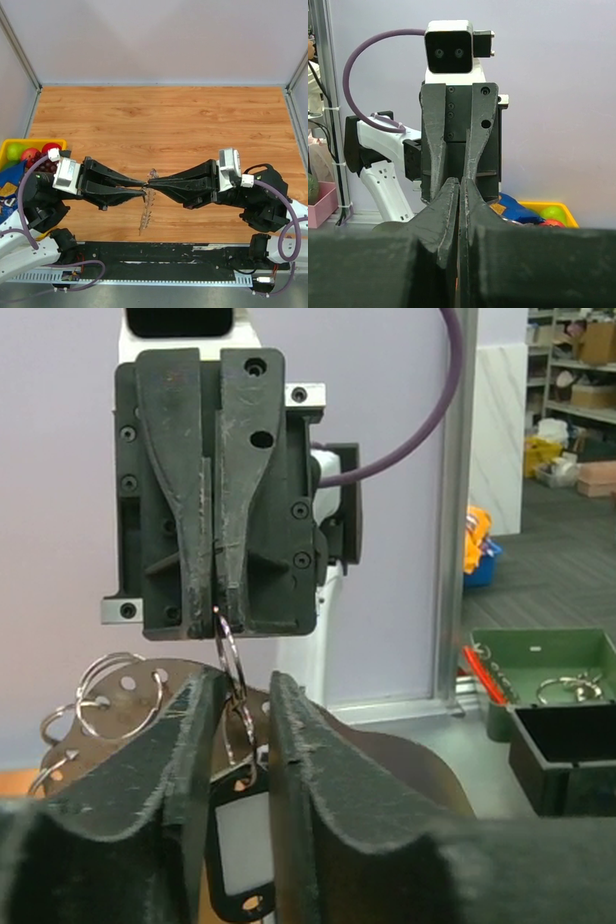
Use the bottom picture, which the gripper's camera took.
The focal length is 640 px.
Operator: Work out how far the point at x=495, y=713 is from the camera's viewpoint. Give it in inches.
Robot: 32.4 in
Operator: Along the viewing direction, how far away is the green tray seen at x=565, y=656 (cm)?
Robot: 97.7 cm
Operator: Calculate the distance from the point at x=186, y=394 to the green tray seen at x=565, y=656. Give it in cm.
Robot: 88.6 cm
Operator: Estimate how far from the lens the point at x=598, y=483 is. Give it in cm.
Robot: 477.8 cm
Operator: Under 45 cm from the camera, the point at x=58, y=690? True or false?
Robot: False
